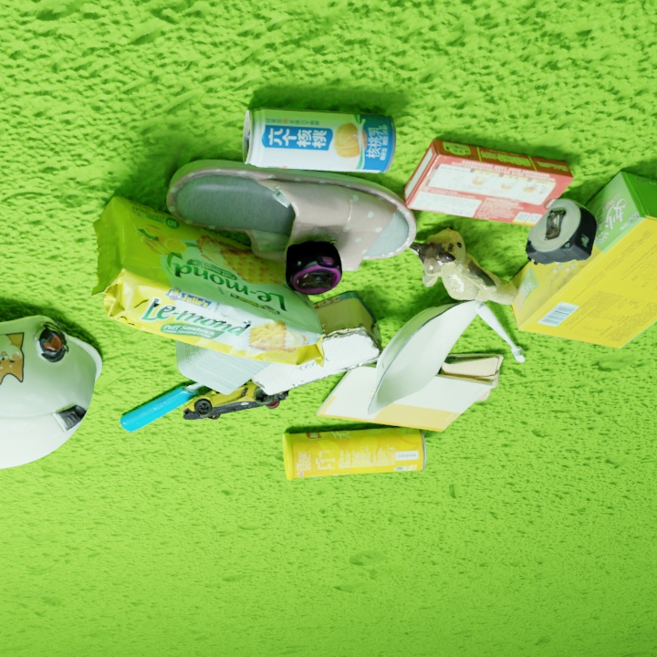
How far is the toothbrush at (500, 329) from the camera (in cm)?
107.3
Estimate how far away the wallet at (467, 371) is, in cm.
117.5
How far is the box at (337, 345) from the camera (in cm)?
105.0
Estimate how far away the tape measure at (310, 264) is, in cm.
84.9
